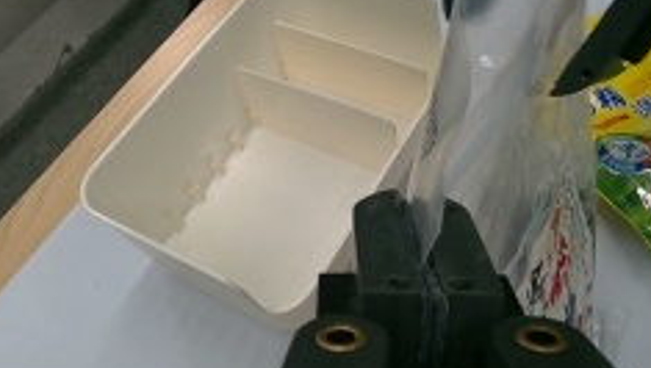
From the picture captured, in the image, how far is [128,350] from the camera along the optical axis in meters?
0.386

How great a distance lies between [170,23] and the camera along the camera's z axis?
151.2cm

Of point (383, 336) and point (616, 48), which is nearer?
point (383, 336)

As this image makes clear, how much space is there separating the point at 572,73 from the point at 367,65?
0.865ft

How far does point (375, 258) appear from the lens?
0.295ft

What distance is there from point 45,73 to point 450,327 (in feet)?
5.235

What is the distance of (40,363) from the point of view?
15.42 inches

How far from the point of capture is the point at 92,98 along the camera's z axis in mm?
1412

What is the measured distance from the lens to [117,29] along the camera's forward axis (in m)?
1.534

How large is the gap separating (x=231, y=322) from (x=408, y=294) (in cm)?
32.0

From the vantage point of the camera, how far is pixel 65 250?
43.8 centimetres

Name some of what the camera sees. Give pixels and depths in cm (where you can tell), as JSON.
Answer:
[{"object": "bag", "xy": [505, 112]}, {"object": "cream divided bin", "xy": [214, 136], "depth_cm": 43.3}]

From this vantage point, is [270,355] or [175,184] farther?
[175,184]

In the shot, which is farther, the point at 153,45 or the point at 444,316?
the point at 153,45

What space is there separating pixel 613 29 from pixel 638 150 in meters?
0.249

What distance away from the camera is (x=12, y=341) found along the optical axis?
0.405 metres

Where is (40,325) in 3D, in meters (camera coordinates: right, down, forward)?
(-0.193, 0.096, 0.408)

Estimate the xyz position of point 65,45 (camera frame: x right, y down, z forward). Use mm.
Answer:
(-649, -345, 1532)
